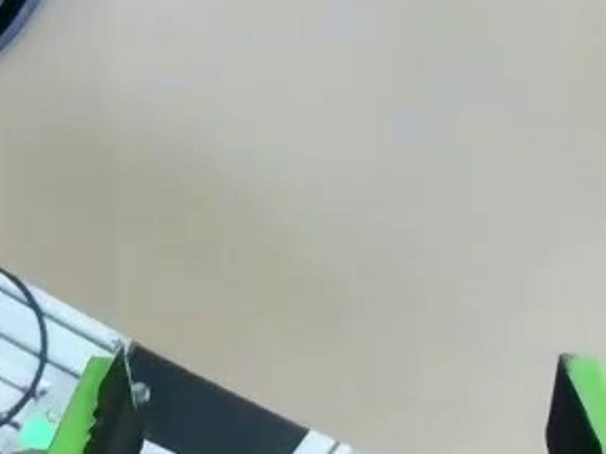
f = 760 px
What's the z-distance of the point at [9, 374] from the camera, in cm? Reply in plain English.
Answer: The point at [9, 374] appears at a camera distance of 51 cm.
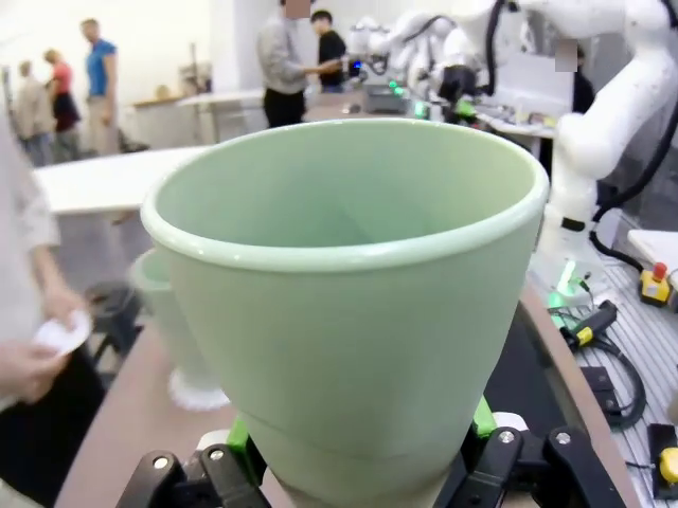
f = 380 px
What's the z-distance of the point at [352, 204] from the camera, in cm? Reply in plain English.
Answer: The point at [352, 204] appears at a camera distance of 12 cm.
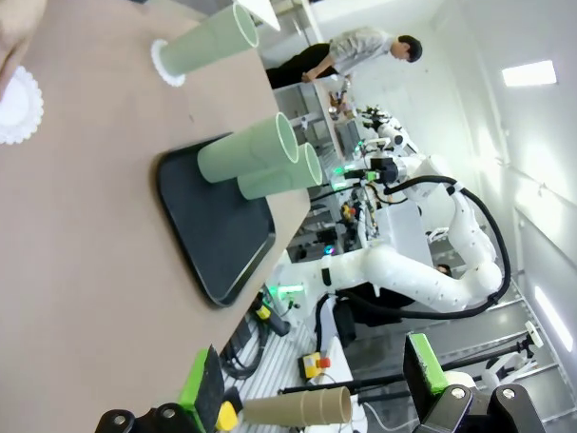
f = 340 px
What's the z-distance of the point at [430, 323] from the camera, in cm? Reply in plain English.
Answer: The point at [430, 323] appears at a camera distance of 384 cm.
